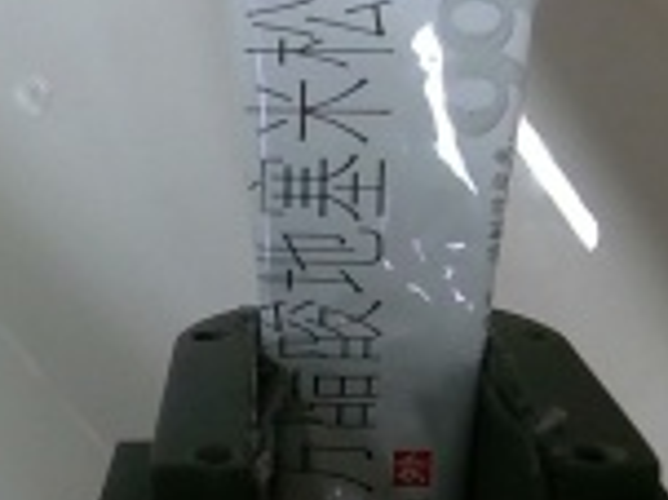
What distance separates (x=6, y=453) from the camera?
153 mm

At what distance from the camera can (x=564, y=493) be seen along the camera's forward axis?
0.07m

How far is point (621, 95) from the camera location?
14.5 centimetres

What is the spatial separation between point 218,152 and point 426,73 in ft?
0.24

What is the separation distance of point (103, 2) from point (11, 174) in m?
0.03

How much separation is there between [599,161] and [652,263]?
0.70 inches

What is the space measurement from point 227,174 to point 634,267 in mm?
63

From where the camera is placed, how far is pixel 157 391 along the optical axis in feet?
0.50

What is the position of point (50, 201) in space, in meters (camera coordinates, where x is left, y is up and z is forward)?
(0.044, 0.007, 0.147)

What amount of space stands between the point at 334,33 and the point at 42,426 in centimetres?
10.2

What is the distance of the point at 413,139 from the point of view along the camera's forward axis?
0.08 metres

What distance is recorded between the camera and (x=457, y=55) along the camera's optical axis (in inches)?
2.97

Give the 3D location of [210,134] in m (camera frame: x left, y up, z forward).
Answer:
(0.019, 0.017, 0.145)

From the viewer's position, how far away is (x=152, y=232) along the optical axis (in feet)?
0.48

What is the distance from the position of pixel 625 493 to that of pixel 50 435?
0.11 meters

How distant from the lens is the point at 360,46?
75 millimetres

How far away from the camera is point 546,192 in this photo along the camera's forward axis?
0.15 m

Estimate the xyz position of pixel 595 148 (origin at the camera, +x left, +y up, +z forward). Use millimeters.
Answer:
(-38, 15, 146)
